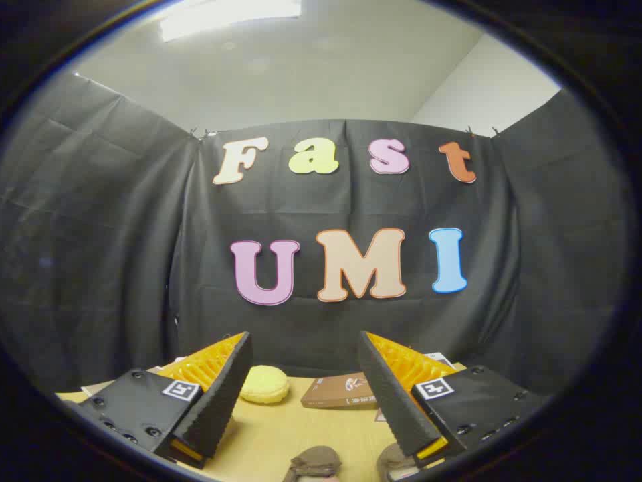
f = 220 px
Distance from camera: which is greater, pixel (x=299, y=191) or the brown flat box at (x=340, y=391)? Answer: pixel (x=299, y=191)
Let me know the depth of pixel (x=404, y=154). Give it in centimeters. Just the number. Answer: 95.4
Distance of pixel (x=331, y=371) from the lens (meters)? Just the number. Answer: 0.771
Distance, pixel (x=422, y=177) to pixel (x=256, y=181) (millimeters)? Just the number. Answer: 805
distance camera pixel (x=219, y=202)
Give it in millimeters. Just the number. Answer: 1032
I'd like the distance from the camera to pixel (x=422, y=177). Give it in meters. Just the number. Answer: 0.909
